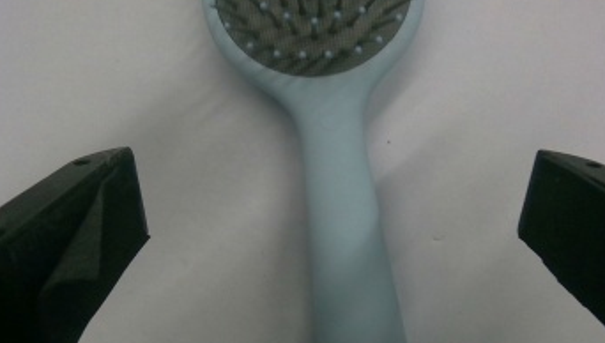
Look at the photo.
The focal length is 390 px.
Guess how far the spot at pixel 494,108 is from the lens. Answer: 13.4 cm
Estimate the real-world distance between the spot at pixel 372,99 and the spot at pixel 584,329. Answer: 10.9 cm
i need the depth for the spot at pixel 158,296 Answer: 13.6 cm
